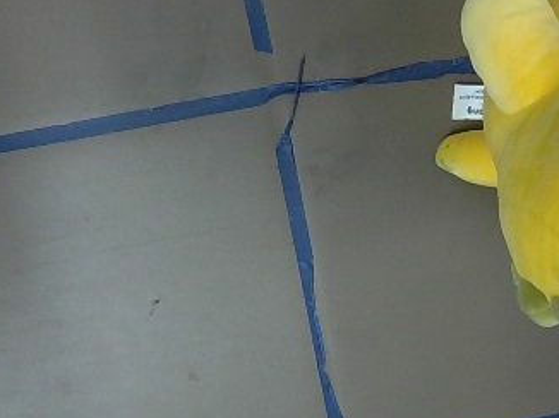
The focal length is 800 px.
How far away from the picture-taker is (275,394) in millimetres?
495

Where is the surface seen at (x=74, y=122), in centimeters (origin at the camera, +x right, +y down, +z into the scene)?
(-11.5, -4.9, 46.7)

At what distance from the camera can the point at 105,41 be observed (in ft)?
1.500

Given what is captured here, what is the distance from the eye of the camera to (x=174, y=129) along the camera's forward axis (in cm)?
46.5

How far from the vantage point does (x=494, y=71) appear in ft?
1.081

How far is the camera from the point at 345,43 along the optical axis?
1.478 feet

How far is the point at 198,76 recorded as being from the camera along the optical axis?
1.503 feet

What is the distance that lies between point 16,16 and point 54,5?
0.022 m

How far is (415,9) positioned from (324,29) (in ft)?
0.172

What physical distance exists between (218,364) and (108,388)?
0.068 meters

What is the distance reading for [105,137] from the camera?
468 millimetres

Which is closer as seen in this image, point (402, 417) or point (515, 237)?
point (515, 237)

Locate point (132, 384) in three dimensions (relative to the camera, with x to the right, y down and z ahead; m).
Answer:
(-0.089, 0.107, 0.498)

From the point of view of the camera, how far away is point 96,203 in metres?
0.476

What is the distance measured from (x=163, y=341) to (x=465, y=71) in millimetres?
241

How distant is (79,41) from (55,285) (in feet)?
0.467

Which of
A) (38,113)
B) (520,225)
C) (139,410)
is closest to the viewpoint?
(520,225)

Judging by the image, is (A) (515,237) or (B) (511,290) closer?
(A) (515,237)

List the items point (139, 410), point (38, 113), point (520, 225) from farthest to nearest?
point (139, 410)
point (38, 113)
point (520, 225)

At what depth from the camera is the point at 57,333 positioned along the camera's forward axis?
0.493 m

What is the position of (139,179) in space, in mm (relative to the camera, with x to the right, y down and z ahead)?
(-80, -17, 472)

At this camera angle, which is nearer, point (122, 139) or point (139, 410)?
point (122, 139)

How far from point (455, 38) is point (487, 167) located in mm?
77
